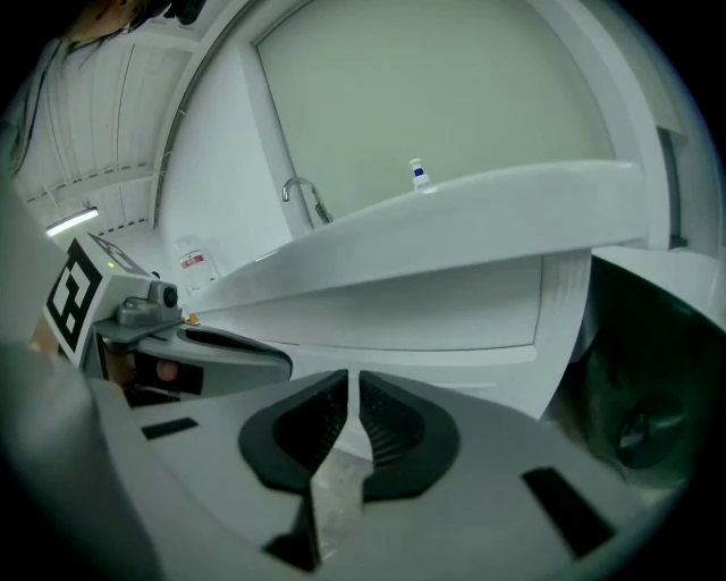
Of point <275, 234> and point <508, 364>, which lies nearer to the camera?
Point <508, 364>
Camera-to-flat white panel at <431, 328> range (cm)?
14.1 centimeters
So how far away from us is point <318, 362> in this picture (cm)?
22.8 centimeters
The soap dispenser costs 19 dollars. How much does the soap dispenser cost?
19 dollars.
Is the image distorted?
Yes, it has strong fisheye distortion with dark corners.
Is it point <366, 323> or point <284, 328> that's farther from the camera?
Point <284, 328>
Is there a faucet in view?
Yes, there is a curved metal faucet by the sink.
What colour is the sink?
The sink is white.
